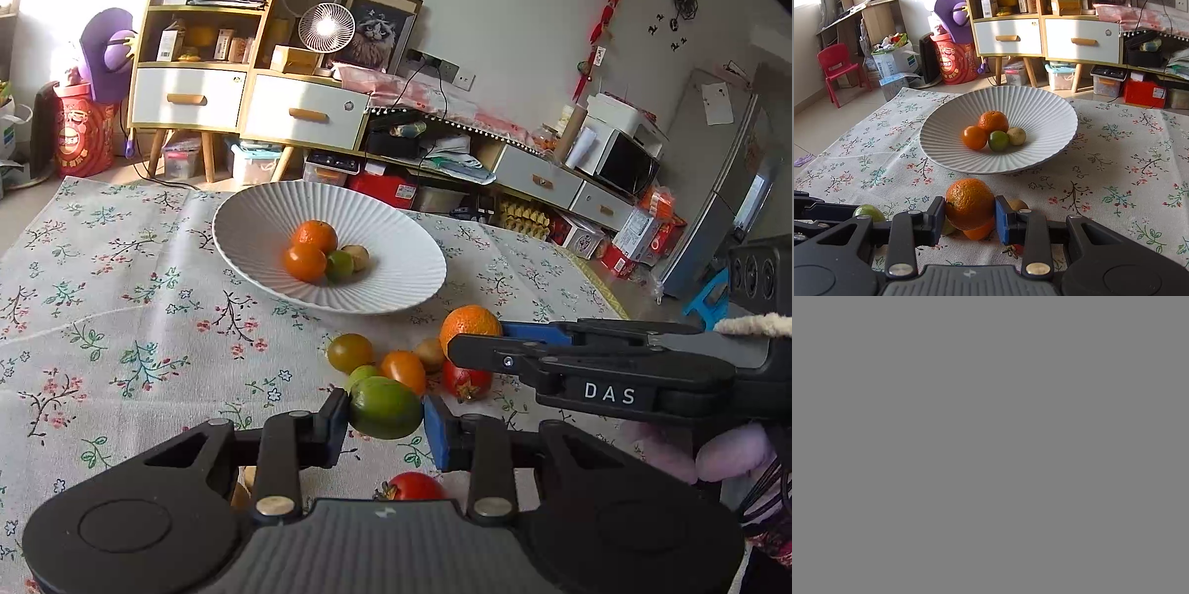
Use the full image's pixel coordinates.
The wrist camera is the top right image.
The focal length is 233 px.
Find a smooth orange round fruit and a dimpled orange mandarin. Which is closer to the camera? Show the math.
Smooth orange round fruit: at (974, 137), depth ≈ 29.8 cm
Dimpled orange mandarin: at (970, 204), depth ≈ 13.6 cm
Depths: 13.6 < 29.8
Closer: dimpled orange mandarin
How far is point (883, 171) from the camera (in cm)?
32.7
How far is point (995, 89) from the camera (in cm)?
38.2
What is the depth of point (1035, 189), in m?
0.24
